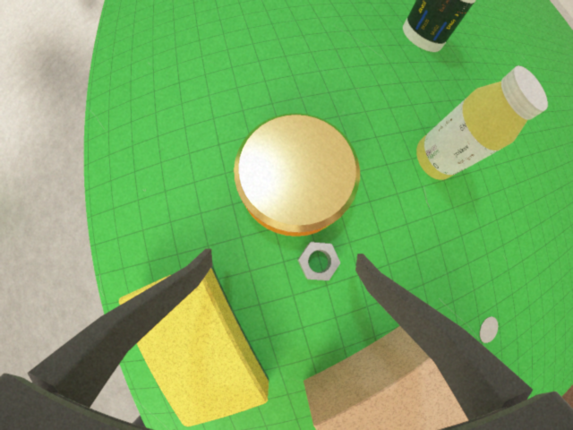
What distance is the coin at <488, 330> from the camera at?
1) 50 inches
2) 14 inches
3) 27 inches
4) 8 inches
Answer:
4
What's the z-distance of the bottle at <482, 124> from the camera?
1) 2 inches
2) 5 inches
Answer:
2
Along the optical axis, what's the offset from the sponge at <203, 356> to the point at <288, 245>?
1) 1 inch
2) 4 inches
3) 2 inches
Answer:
3
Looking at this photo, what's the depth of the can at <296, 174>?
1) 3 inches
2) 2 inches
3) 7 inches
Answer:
3
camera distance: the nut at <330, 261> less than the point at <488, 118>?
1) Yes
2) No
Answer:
2
